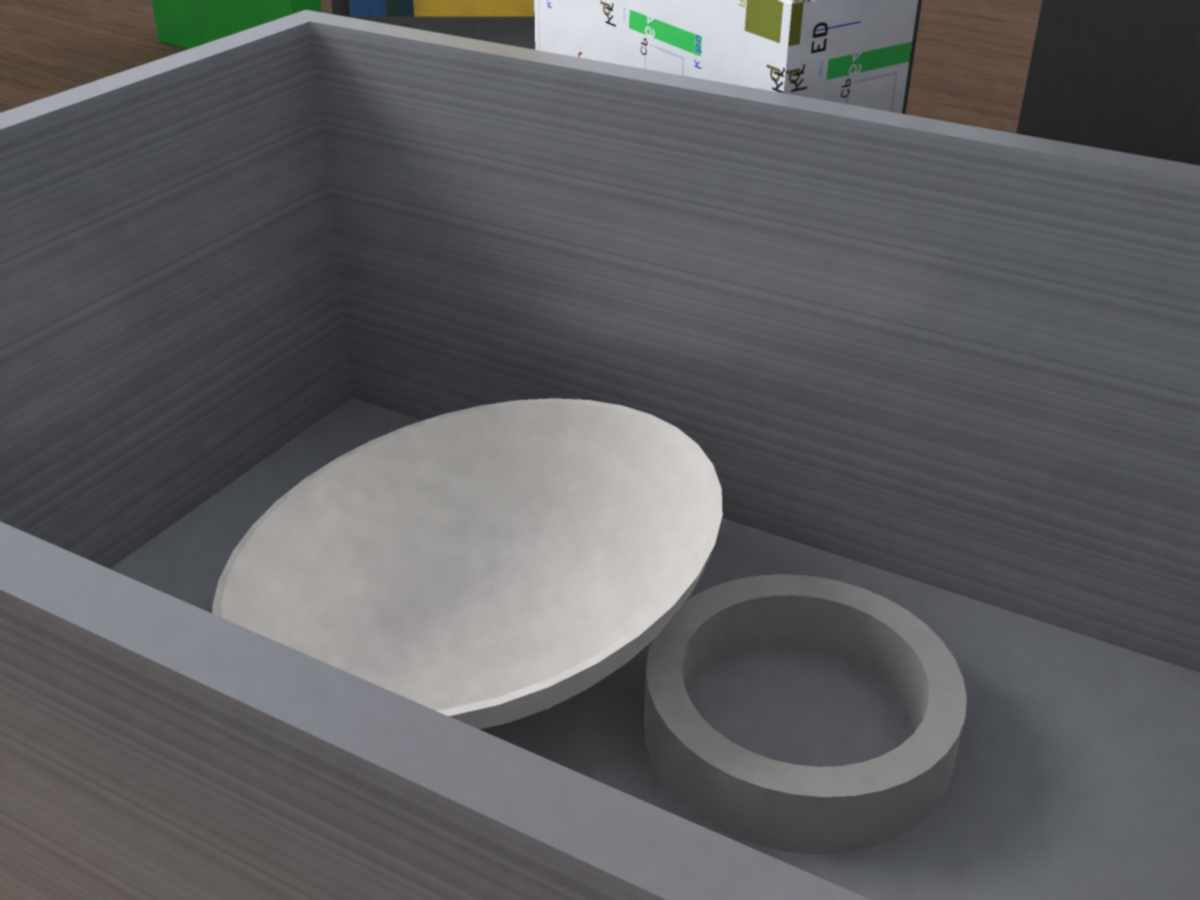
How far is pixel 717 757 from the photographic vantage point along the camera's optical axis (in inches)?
14.36

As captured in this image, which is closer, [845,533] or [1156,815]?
[1156,815]

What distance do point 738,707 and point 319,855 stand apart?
24.0cm

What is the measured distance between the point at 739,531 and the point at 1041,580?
11.3 cm

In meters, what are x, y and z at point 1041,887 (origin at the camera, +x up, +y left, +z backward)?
(-0.123, -0.124, -0.357)

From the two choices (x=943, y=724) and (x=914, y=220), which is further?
(x=914, y=220)

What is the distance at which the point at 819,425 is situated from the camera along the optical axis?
0.459m

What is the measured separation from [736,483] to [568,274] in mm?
103

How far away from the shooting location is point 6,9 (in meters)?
3.775

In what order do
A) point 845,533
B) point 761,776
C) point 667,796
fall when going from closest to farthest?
point 761,776 < point 667,796 < point 845,533

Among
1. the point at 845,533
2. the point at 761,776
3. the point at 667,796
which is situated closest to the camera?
the point at 761,776

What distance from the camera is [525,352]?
0.511 meters

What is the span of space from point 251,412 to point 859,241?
254 mm

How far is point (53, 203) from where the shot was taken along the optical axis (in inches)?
15.92

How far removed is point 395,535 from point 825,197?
197mm

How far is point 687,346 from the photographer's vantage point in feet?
1.544

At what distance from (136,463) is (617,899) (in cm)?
35.7

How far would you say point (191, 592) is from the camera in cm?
46.1

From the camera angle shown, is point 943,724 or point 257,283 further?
point 257,283

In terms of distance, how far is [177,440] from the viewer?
0.484 m

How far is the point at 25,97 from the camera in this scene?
3.100 metres

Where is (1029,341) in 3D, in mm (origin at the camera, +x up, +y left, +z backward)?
(34, -137, -404)

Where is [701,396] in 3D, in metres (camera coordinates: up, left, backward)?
(0.020, -0.038, -0.479)
